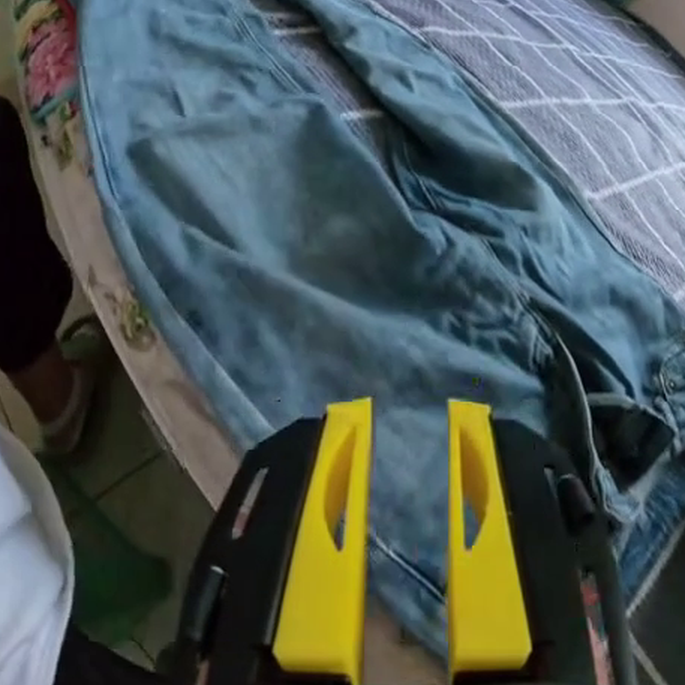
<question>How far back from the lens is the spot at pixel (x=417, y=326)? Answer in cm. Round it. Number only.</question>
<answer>30</answer>
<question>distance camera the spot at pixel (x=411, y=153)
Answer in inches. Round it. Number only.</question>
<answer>17</answer>
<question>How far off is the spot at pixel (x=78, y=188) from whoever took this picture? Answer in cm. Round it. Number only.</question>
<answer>35</answer>
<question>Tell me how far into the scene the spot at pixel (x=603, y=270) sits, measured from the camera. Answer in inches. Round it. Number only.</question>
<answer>16</answer>
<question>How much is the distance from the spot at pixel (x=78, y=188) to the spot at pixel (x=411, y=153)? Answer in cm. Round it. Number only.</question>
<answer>33</answer>
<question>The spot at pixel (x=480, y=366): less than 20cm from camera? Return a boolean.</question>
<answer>False</answer>
